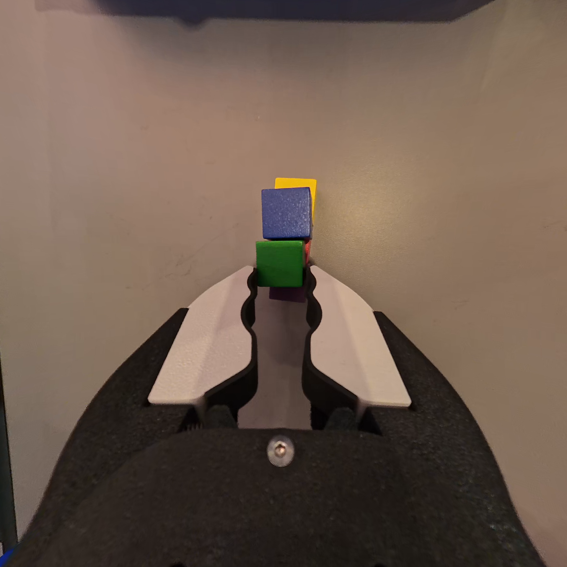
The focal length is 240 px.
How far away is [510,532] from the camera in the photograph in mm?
43

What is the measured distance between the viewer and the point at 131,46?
17.1 centimetres

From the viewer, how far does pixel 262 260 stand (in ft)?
0.420

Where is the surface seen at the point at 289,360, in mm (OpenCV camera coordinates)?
(5, 60, 187)

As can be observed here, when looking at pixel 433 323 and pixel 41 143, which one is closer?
pixel 433 323

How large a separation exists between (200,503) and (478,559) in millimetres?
45

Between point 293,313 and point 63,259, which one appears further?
point 63,259

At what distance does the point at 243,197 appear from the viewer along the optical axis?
0.174 metres

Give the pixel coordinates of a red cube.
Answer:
(307, 251)

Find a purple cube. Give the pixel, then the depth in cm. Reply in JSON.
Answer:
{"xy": [286, 295], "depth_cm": 15.3}

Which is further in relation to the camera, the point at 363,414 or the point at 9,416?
the point at 9,416

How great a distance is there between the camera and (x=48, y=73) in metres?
0.184

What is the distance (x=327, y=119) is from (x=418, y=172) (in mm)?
69

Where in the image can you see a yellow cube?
(296, 182)

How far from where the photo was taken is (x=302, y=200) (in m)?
0.121

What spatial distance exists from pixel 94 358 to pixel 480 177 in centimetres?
33.2

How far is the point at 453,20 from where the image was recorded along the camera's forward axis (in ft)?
0.456

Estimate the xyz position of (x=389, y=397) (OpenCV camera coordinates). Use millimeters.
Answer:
(29, 31, 64)

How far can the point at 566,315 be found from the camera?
0.151m

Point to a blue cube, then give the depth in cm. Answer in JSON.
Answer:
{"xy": [286, 213], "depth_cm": 12.2}

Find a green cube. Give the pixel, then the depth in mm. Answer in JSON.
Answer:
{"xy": [280, 264], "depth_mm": 127}

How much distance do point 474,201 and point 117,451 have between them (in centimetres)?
20.6
